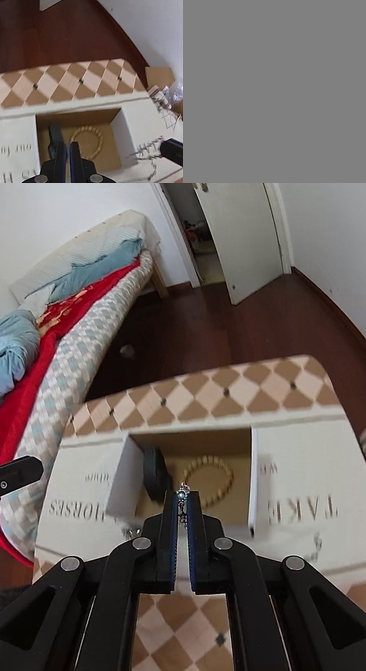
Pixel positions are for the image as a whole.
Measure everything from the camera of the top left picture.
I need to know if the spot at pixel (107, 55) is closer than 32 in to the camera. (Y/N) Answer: N
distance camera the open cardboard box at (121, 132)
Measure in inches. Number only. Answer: 13.1
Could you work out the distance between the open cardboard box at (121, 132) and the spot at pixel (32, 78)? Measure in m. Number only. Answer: 0.257
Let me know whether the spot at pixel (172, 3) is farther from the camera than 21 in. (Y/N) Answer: Y
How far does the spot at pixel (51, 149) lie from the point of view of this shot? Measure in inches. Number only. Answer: 11.4
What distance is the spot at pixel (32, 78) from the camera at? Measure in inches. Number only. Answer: 15.9
